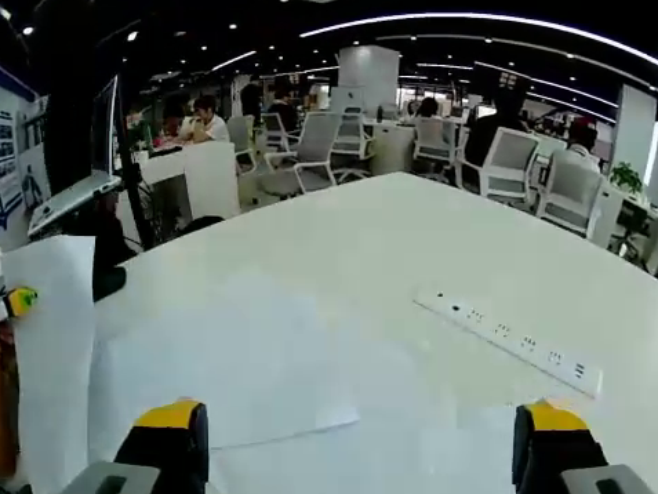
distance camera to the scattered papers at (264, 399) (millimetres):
247
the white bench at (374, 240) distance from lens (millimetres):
538
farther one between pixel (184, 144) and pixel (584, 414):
pixel (184, 144)
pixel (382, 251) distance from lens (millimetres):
500
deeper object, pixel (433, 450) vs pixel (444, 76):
pixel (444, 76)
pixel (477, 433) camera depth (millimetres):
198
